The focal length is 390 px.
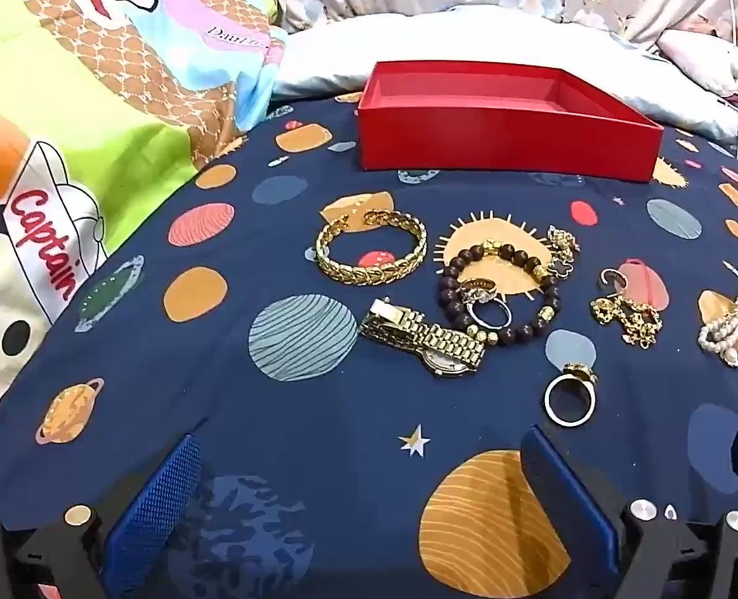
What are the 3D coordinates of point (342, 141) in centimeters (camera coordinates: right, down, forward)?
(-2.3, -14.4, 33.5)

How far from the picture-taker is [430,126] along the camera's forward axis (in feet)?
0.822

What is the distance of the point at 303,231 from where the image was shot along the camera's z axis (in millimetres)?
229

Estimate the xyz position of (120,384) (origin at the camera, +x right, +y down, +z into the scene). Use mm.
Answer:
(-115, 39, 152)

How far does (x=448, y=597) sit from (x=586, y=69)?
71.0 cm

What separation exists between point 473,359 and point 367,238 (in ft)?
0.332

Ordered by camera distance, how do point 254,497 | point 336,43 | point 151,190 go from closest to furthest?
point 254,497 < point 151,190 < point 336,43

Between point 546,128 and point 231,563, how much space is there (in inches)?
11.95

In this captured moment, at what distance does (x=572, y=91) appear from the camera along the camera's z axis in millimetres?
373

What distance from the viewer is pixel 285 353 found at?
0.161 metres

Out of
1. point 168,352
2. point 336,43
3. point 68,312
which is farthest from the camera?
point 336,43

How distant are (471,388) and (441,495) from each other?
0.044 metres

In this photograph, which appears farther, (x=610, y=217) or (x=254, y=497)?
(x=610, y=217)

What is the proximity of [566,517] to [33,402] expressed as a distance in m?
0.236

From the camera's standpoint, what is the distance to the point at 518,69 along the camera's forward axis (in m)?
0.405

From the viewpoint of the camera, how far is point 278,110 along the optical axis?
0.458 metres

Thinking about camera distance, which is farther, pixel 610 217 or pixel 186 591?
pixel 610 217

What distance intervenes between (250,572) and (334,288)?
0.432ft

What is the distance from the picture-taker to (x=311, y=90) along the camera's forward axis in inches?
18.21

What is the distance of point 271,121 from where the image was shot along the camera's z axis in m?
0.426

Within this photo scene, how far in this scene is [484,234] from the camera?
0.213 meters

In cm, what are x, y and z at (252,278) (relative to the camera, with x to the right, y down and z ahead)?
(-6.1, -1.1, 20.0)

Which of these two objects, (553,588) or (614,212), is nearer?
(553,588)
